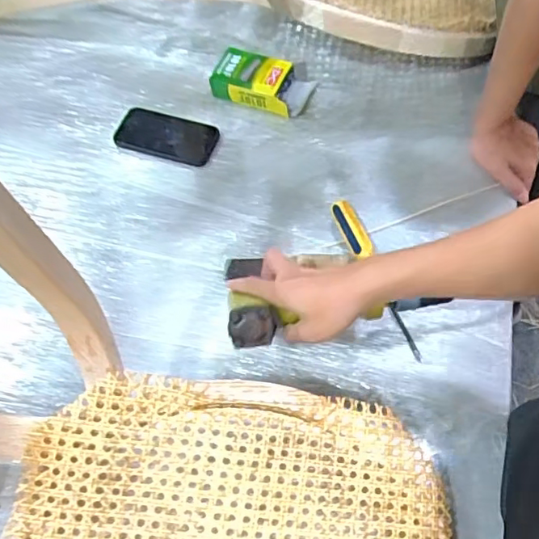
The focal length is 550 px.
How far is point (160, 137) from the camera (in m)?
0.810
